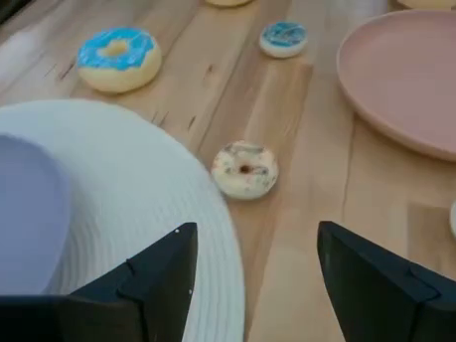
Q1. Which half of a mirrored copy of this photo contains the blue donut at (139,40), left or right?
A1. Right.

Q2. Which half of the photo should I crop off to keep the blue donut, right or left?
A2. Right.

